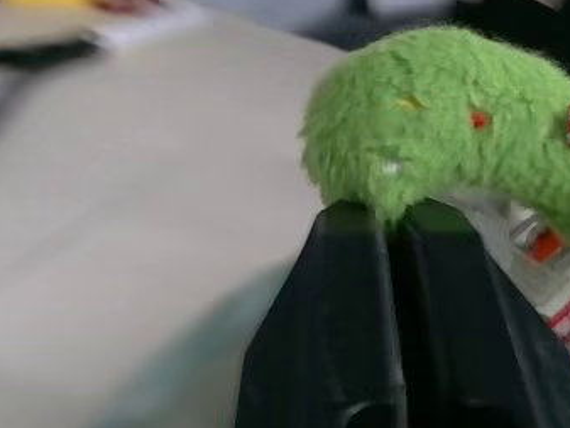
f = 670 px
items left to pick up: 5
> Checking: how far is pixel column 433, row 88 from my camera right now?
9.8cm
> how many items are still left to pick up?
there are 5 items left to pick up.
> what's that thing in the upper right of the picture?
a fuzzy green plush-looking object
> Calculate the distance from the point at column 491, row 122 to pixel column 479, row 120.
0.2cm
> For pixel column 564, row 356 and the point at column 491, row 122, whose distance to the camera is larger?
the point at column 491, row 122
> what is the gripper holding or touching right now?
a fuzzy green item
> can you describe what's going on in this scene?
a dark gripper is reaching in from the bottom and has its tips at a fuzzy green item with small red and yellow spots. there's a pale, mostly empty surface on the left, with some blurry things along the top edge and a few red and white bits at the right.
